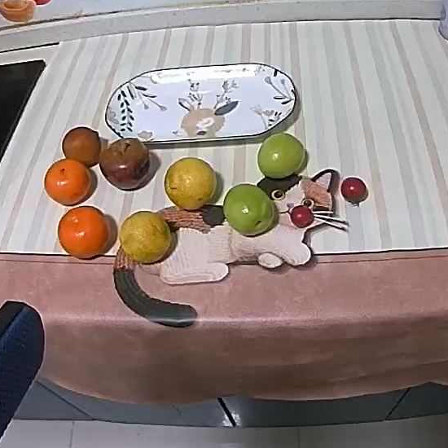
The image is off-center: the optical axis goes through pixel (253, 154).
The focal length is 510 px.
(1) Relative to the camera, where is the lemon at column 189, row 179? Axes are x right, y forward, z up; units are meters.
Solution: (-0.074, 0.592, -0.022)
